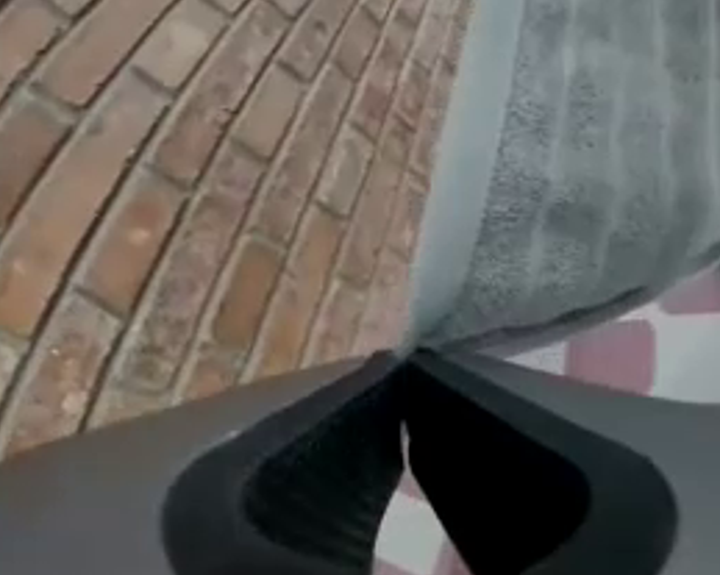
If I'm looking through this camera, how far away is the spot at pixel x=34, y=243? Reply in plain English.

The camera sees the spot at pixel x=34, y=243 at a depth of 29.7 cm.

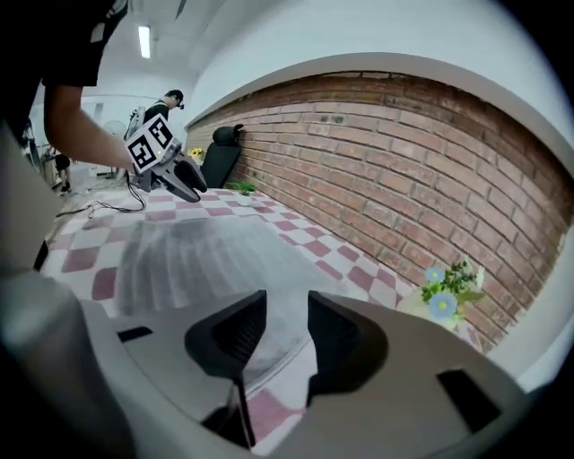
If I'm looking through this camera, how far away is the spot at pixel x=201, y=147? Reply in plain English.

The camera sees the spot at pixel x=201, y=147 at a depth of 171.6 cm.

